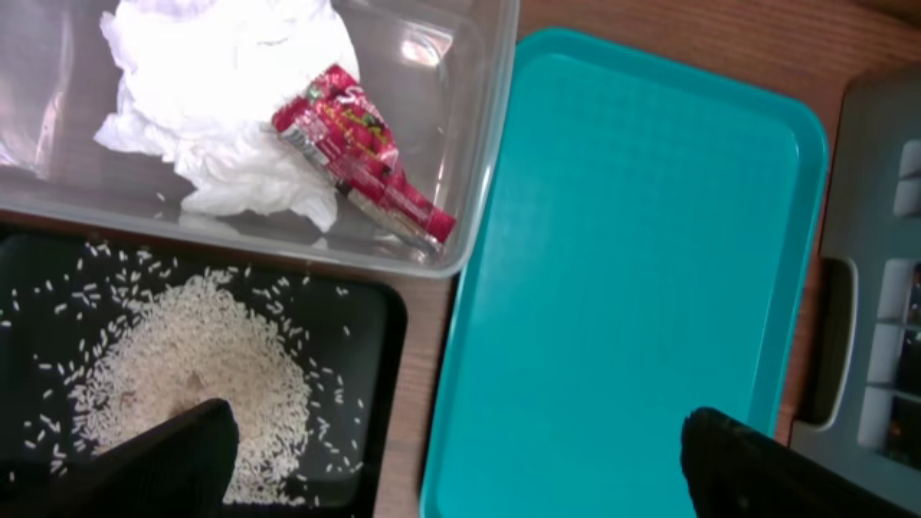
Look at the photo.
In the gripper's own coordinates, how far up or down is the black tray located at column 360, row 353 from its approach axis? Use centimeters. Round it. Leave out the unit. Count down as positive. 14
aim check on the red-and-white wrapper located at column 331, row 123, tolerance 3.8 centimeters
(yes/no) no
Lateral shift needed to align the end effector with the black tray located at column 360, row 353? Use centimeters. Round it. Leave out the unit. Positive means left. 7
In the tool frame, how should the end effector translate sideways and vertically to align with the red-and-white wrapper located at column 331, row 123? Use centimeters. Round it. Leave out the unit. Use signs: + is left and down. (8, -2)
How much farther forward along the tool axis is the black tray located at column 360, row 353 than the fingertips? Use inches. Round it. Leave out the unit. 8
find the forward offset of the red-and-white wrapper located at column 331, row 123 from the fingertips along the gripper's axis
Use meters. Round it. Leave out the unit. 0.23
